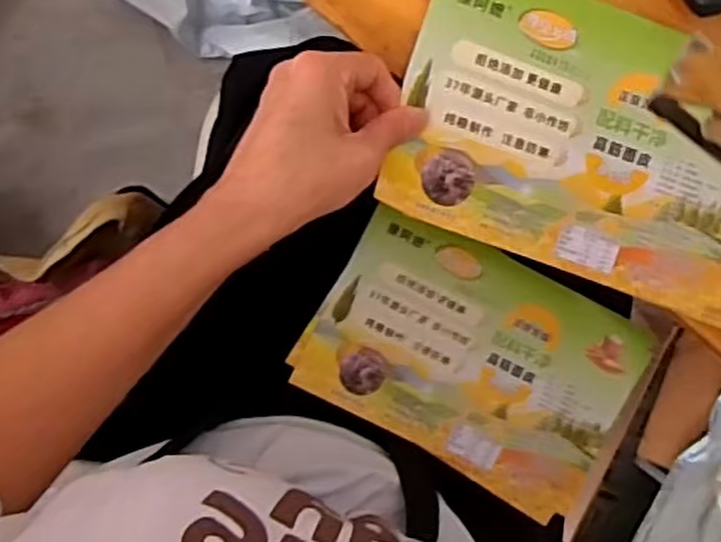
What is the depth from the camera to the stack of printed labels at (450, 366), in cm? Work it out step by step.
Opposite edges: (325, 298), (609, 460)
Real size across the line of sight ≈ 22.3 cm
Size in pixels = √((609 - 325)² + (460 - 298)²) = 327 px
Focal length ≈ 780 px
Distance from the camera = focal length × real size / size in pixels = 780 × 22.3 / 327 = 53.2 cm
